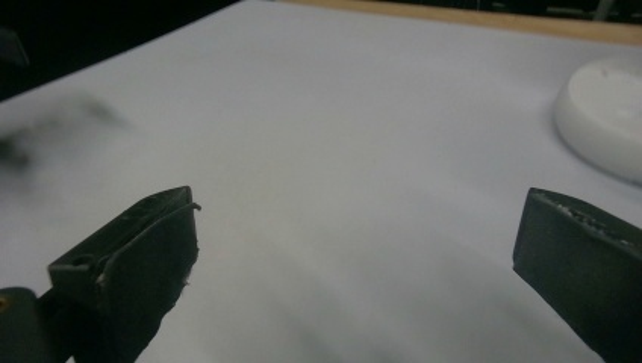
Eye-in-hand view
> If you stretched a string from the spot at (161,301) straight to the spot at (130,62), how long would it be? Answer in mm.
494
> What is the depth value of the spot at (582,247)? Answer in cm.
6.9
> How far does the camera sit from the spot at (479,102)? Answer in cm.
26.8
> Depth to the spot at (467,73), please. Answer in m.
0.303
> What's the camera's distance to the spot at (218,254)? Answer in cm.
20.0
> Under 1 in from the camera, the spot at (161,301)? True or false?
false
